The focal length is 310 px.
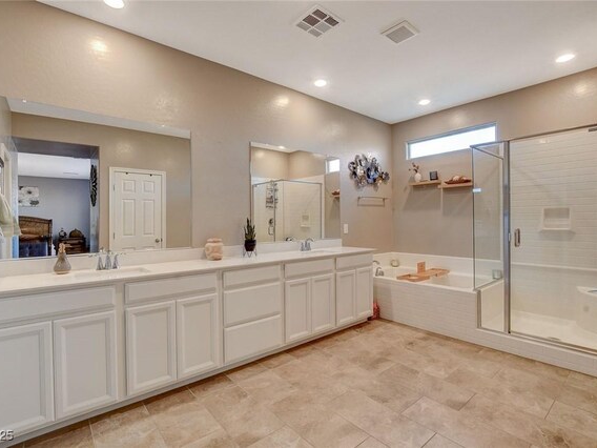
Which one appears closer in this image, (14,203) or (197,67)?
(14,203)

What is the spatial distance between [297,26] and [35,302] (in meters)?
2.59

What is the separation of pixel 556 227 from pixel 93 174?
4597 mm

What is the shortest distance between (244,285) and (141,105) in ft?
5.64

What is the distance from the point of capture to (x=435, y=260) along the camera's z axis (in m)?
4.46

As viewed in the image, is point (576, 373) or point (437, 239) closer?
point (576, 373)

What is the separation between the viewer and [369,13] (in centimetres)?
233

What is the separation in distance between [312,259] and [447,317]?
5.30 ft

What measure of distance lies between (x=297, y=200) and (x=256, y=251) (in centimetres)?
82

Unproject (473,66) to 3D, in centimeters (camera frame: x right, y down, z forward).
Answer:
(175, -158, 315)

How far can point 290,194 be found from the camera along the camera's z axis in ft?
11.6

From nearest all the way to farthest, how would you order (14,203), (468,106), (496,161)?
(14,203) < (496,161) < (468,106)

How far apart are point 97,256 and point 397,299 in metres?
3.15

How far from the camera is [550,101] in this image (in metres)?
3.48

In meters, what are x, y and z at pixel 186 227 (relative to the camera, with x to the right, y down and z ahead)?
(-1.01, 0.03, 2.75)

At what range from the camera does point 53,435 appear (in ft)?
5.73

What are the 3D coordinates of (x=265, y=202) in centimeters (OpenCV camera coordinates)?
(-36, -23, 332)

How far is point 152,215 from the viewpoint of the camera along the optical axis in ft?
8.42

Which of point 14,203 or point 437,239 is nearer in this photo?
point 14,203

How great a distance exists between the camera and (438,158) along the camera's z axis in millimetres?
4417

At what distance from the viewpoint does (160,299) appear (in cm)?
207

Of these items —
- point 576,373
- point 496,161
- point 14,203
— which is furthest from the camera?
point 496,161

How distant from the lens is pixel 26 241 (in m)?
2.05
